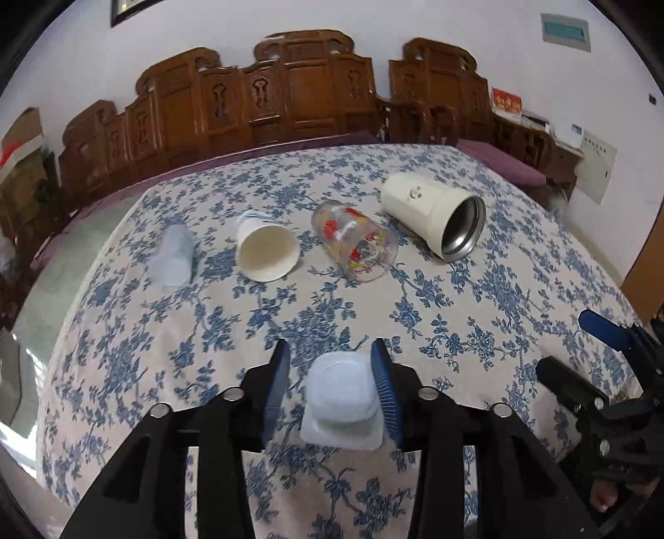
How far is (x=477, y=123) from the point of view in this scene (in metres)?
1.180

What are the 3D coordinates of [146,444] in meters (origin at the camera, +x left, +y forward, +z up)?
(0.058, 0.052, -0.051)

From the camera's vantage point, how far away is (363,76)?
3.354 ft

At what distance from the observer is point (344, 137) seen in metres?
1.121

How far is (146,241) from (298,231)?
11.83 inches

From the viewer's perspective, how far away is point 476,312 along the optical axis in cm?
24.6

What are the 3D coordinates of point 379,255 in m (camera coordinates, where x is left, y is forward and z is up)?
(-0.055, 0.290, 0.031)

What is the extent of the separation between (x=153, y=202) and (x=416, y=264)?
61.9cm

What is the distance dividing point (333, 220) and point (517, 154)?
1.469 meters

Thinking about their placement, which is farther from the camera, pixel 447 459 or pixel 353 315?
pixel 353 315

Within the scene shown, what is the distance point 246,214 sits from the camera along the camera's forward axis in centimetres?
30.5

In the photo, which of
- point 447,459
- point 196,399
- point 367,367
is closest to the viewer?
point 447,459

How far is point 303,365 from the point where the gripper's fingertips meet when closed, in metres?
0.098

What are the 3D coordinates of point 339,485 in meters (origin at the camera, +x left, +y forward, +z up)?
(-0.005, 0.143, -0.148)

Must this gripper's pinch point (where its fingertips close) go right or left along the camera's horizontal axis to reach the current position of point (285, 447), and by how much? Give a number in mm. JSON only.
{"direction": "left", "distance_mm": 35}

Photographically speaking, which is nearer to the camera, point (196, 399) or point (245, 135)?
point (196, 399)

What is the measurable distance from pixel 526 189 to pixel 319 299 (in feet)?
3.946

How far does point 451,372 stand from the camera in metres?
0.201

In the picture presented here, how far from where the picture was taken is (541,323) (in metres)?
0.224

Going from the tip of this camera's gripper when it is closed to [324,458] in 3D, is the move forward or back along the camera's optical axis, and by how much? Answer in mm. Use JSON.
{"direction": "forward", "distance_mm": 28}

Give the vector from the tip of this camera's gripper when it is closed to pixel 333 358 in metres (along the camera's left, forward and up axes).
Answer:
(-0.001, 0.024, -0.013)

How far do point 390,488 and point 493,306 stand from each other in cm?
21.8

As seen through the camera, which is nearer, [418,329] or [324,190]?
[418,329]

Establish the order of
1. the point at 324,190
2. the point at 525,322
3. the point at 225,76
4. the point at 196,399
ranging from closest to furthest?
1. the point at 196,399
2. the point at 525,322
3. the point at 324,190
4. the point at 225,76

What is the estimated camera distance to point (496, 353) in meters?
0.208

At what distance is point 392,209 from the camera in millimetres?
338

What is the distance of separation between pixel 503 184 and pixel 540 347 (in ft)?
1.571
